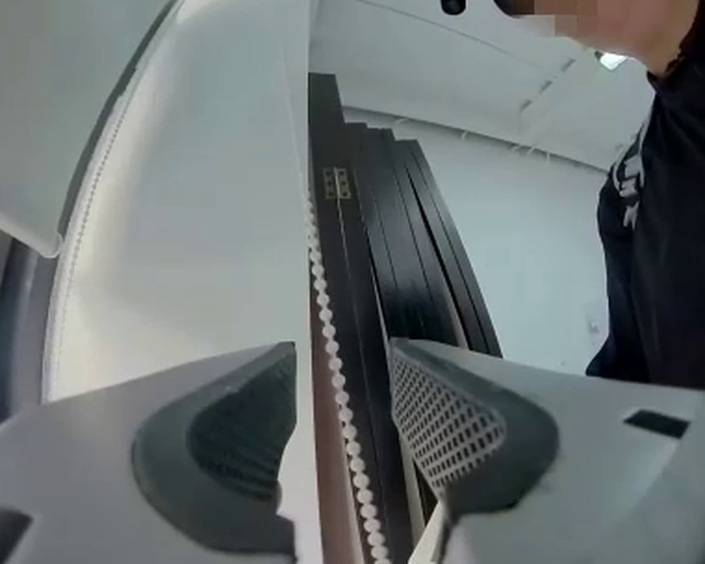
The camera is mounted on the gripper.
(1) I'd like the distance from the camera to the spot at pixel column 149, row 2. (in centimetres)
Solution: 22 centimetres
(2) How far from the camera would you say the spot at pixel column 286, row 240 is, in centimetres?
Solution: 28 centimetres
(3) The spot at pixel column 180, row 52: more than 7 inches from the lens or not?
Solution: Yes
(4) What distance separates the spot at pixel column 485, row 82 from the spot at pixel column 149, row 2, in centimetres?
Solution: 202 centimetres
